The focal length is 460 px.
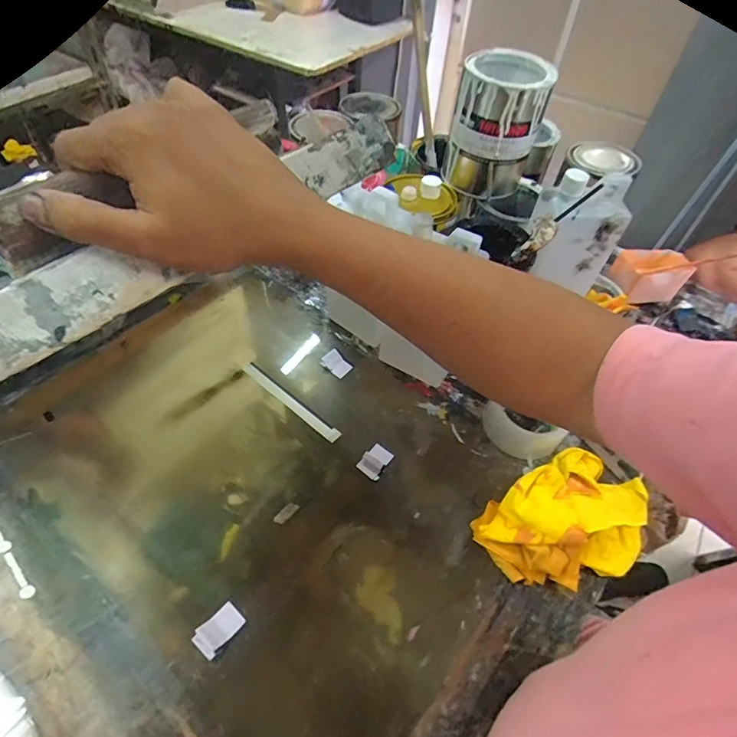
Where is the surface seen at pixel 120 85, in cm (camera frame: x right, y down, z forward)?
(-108.6, -124.1, 200.5)

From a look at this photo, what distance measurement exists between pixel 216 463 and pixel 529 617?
1.100 m

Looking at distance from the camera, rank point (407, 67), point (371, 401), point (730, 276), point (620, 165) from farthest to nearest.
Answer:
point (407, 67) → point (730, 276) → point (620, 165) → point (371, 401)

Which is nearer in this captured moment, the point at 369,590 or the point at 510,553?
the point at 510,553

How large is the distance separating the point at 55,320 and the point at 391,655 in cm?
51.6

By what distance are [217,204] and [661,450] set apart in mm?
282

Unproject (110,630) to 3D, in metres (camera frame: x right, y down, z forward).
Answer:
(-0.240, 0.244, 0.426)

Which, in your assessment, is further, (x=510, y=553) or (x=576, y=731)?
(x=510, y=553)

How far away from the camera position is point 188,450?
4.720 ft

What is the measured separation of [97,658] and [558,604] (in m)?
0.438

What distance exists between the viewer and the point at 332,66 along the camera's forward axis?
56.58 inches

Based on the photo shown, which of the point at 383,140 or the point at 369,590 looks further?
the point at 369,590

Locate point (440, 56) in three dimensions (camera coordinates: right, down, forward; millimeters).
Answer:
(291, -1268, 1858)

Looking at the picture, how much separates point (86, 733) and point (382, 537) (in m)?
0.352

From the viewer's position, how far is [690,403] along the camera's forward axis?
0.254 meters

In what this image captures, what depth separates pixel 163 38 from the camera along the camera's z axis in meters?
2.117

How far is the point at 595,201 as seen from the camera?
50.8cm

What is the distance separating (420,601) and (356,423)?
234 millimetres

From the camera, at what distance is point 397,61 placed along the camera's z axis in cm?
188.2

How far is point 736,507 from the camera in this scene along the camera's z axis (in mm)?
240

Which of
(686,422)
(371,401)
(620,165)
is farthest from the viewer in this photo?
(620,165)

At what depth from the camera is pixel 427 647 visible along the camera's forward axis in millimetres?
512

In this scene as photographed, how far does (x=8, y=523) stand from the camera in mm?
476
